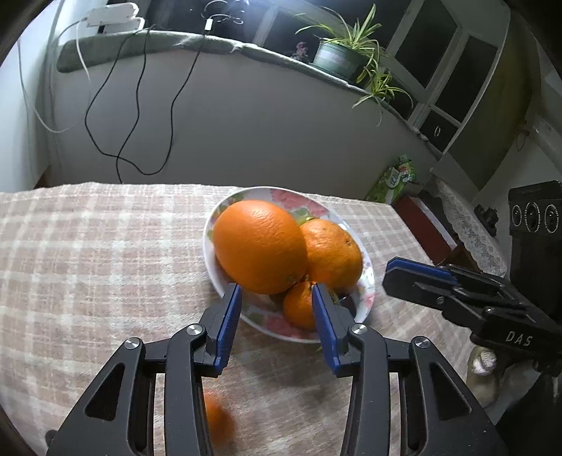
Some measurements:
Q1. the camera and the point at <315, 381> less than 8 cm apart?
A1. No.

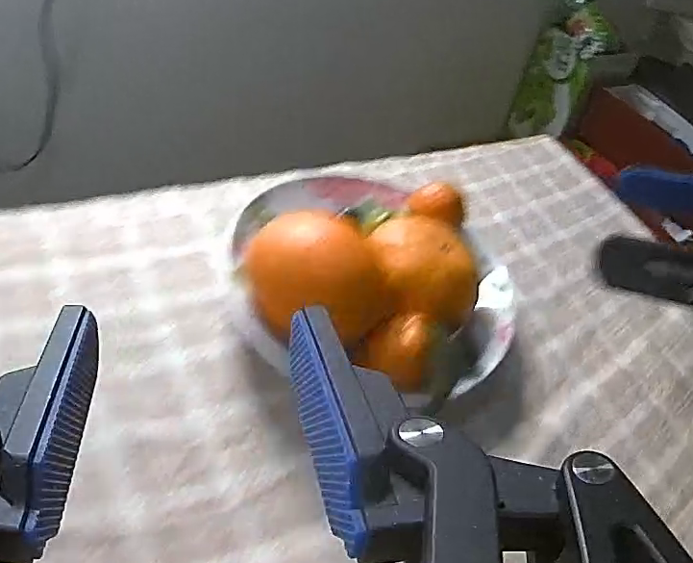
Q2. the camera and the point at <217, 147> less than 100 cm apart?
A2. Yes.

